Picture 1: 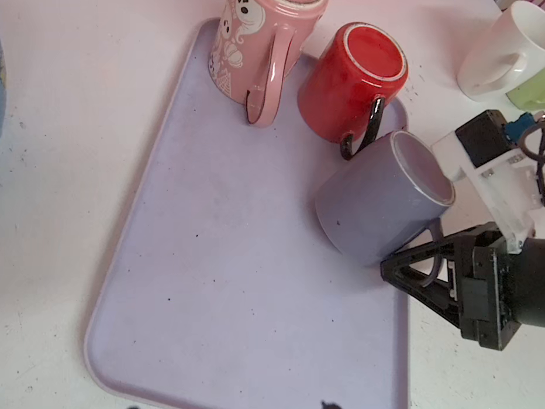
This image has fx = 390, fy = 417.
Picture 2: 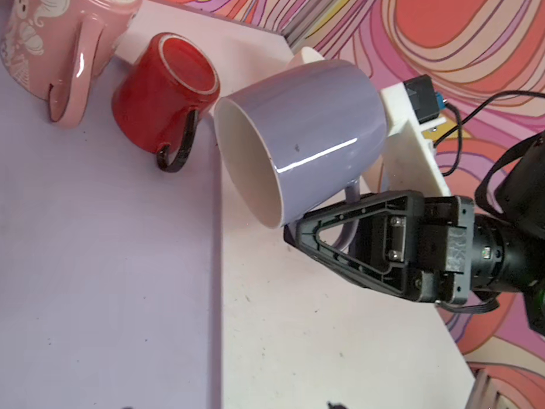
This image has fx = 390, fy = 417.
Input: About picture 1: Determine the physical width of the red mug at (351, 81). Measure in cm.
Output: 8.0 cm wide.
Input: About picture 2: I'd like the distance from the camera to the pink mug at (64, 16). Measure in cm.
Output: 30.4 cm or so.
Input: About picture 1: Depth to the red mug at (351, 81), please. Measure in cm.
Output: Maybe 37.7 cm.
